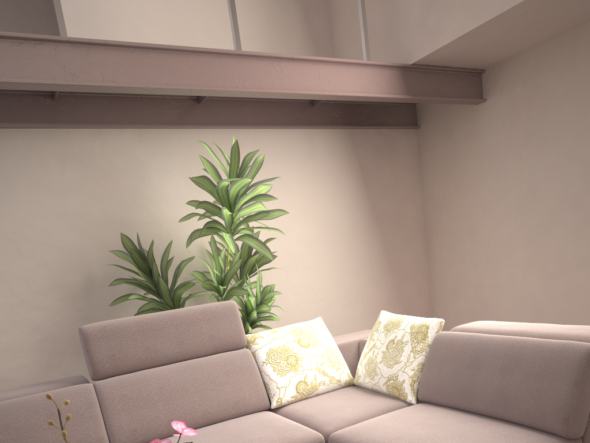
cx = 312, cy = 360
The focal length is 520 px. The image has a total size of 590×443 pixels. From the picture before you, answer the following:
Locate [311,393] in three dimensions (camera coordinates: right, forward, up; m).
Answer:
(0.00, 2.74, -0.17)

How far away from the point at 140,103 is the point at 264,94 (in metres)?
0.87

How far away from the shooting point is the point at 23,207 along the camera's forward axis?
2.99 meters

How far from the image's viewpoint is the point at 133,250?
9.60ft

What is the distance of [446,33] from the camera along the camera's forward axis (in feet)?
10.1

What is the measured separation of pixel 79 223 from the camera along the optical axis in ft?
10.3

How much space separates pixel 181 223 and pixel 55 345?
1.11 metres

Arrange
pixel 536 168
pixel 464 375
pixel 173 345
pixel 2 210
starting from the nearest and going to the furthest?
pixel 464 375
pixel 173 345
pixel 2 210
pixel 536 168

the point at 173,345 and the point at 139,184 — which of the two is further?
the point at 139,184

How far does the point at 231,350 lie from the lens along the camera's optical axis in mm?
2747

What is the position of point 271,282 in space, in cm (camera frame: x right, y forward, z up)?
(-31, 383, 57)

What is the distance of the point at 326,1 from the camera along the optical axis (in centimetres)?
393

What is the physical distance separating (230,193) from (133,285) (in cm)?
77

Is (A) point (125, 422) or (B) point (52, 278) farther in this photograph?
(B) point (52, 278)

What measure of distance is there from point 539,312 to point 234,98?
8.47 ft

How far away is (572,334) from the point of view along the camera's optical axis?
202cm

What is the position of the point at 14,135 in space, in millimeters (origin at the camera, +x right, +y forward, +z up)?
(-1674, 2934, 1265)

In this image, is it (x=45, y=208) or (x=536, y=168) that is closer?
(x=45, y=208)

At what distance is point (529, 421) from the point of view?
76.7 inches

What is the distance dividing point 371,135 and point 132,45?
6.94 ft

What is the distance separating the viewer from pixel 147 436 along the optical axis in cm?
237

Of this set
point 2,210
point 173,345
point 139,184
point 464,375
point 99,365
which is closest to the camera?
point 464,375

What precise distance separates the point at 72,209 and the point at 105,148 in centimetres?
42
